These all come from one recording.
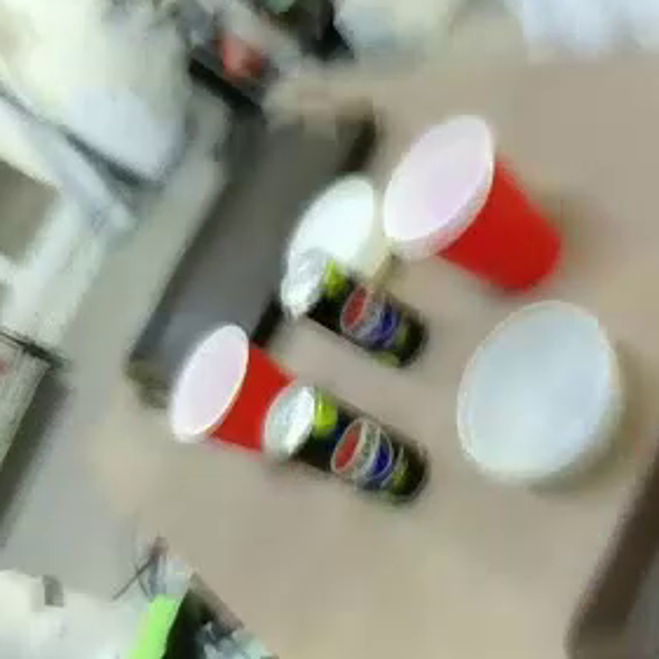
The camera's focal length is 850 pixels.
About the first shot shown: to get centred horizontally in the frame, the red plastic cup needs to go left.
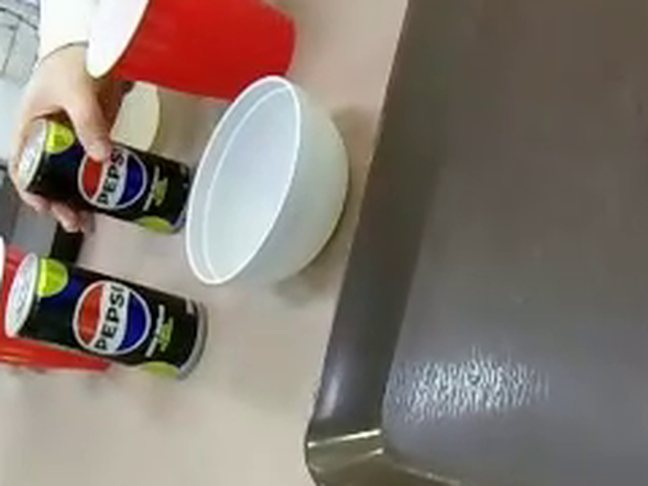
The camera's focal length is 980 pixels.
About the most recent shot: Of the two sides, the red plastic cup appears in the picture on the left.
